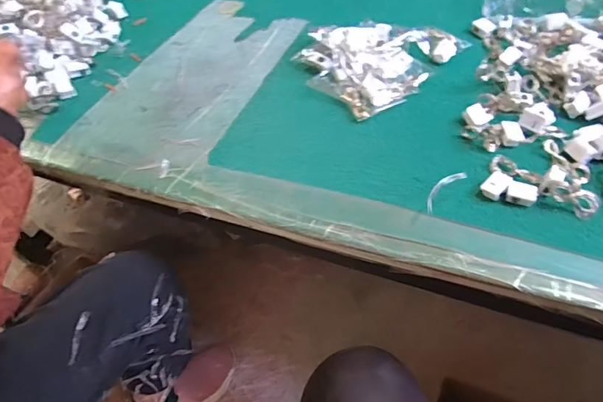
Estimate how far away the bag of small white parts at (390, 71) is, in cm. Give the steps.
Edge pixels: (293, 56), (454, 56)
Real size ≈ 21.1 cm
Apparent size = 454 - 293 = 161 px
Focal length ≈ 440 px
Distance from the camera = focal length * real size / apparent size = 440 * 21.1 / 161 = 57.7 cm
